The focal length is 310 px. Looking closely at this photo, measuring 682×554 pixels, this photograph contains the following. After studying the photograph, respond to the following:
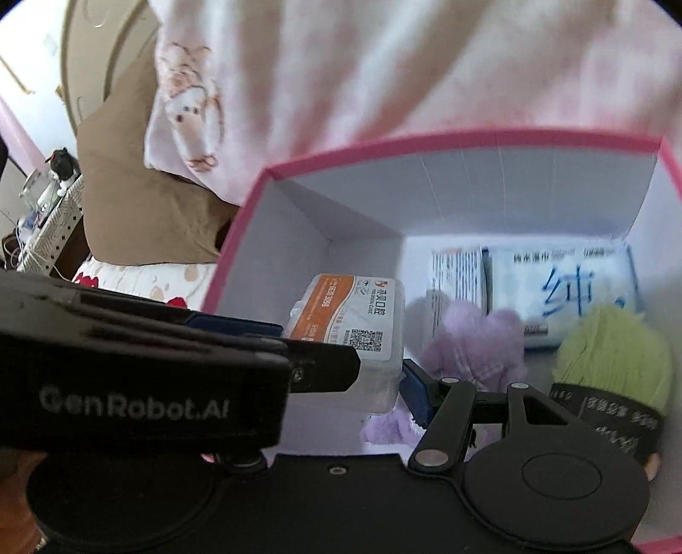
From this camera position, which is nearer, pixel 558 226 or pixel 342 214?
pixel 558 226

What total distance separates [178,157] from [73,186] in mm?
1220

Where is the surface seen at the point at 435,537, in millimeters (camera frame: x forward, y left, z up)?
(36, -15, -37)

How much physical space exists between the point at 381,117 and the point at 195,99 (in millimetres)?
173

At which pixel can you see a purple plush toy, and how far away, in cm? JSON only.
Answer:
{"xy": [473, 345], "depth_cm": 15.8}

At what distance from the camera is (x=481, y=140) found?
0.156 meters

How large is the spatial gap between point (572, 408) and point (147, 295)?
54.1cm

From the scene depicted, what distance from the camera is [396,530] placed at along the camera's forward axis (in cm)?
3.9

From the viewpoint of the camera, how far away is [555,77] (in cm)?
12.5

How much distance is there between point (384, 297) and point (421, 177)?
4.29 inches

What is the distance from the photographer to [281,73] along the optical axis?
195mm

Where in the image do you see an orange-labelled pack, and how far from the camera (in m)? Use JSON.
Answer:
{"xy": [362, 324], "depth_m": 0.130}

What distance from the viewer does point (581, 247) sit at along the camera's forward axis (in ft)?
0.583

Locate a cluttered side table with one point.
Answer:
[42,213]

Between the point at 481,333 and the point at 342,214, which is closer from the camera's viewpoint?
the point at 481,333

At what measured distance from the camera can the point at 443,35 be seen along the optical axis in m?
0.139

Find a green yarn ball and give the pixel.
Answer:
(614, 353)

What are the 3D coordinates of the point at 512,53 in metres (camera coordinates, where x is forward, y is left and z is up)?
(0.129, -0.110, 0.150)

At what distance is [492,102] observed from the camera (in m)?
0.161

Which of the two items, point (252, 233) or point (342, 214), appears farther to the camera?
point (342, 214)

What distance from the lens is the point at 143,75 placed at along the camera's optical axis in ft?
0.930
